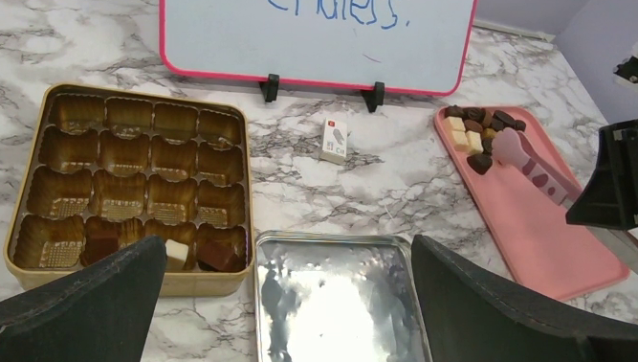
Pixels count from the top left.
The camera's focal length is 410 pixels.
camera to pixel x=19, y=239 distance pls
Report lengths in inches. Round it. That's 11 in.
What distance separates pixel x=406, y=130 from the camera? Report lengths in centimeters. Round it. Looks like 59 cm.
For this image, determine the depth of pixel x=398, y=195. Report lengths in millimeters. The camera is 520 mm from pixel x=398, y=195.
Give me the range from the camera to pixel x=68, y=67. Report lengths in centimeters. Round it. Approximately 44 cm.
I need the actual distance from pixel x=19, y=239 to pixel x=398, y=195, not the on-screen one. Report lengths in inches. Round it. approx 15 in
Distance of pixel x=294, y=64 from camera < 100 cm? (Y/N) Y
